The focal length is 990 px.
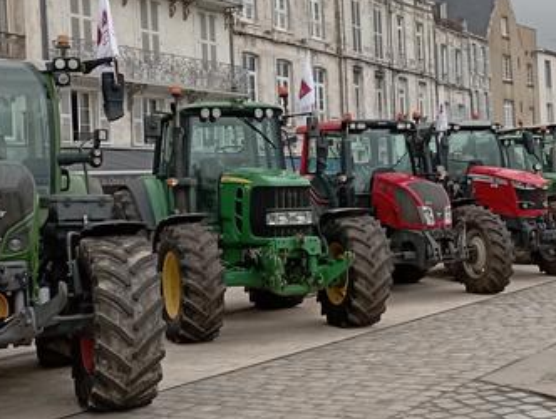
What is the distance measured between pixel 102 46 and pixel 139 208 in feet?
21.2

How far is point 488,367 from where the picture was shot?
7183 mm

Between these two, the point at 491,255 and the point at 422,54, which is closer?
the point at 491,255

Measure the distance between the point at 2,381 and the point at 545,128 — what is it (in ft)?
41.3

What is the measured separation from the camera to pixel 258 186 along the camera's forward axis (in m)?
9.88

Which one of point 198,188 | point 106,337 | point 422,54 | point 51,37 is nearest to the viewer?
point 106,337

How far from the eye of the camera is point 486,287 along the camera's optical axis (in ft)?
40.1

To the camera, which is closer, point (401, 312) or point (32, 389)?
point (32, 389)

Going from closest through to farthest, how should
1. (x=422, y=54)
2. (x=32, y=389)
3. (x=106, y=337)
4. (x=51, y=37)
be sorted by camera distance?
(x=106, y=337) → (x=32, y=389) → (x=51, y=37) → (x=422, y=54)

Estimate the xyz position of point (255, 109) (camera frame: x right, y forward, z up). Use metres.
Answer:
(-0.24, 10.59, 1.07)

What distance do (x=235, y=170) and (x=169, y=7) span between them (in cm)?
1818

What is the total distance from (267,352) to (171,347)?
1.07 meters

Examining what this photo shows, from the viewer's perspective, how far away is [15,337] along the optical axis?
6.19 metres

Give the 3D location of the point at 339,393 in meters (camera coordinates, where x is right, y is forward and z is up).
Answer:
(0.42, 6.74, -1.24)

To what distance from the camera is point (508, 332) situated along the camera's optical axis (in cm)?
888

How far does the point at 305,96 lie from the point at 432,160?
666 centimetres

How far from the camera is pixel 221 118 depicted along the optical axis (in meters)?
10.6

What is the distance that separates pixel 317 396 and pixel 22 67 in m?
3.12

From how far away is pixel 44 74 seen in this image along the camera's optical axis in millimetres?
7289

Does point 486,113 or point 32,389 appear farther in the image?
point 486,113

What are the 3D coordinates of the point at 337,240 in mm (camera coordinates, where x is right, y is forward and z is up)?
(616, 10156, -316)

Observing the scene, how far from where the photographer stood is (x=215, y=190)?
10433 millimetres

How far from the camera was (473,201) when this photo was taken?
46.0ft
